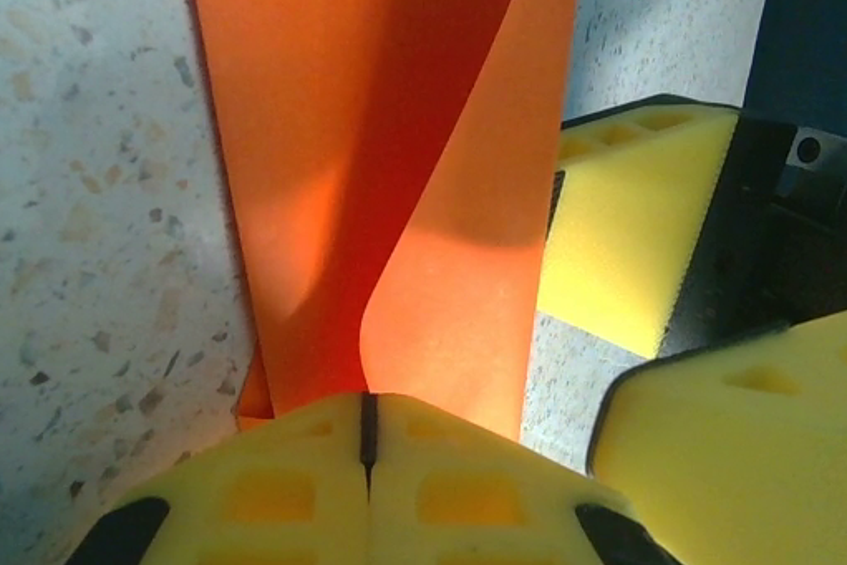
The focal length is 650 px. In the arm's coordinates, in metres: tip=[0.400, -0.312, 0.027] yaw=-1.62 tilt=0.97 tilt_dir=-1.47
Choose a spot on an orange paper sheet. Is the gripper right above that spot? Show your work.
Orange paper sheet: at (388, 40)
Spot straight below the gripper: (295, 393)
Error right in the picture ≈ 0.012 m
Error up in the picture ≈ 0.054 m
Picture right, in the arm's axes = (cos(yaw), sin(yaw)) = (cos(-1.62), sin(-1.62)) = (-0.049, -0.999)
Picture up, in the arm's axes = (-sin(yaw), cos(yaw)) = (0.999, -0.049)
Move = error right * picture right + error up * picture up = 0.012 * (-0.049, -0.999) + 0.054 * (0.999, -0.049) = (0.053, -0.015) m
New position = tip + move = (0.400, -0.312) + (0.053, -0.015) = (0.453, -0.327) m
Length of the move = sqrt(0.053^2 + (-0.015)^2) = 0.055 m
Lined up (within 0.02 m)? 0.055 >= 0.02, so no
